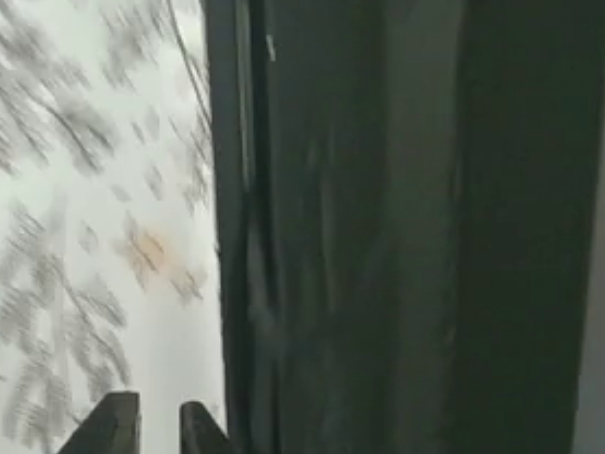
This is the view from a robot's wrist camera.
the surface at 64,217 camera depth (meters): 0.209
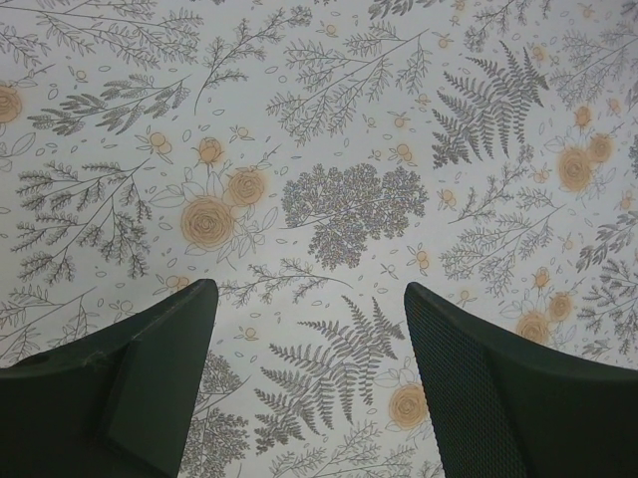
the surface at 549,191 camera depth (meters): 0.387
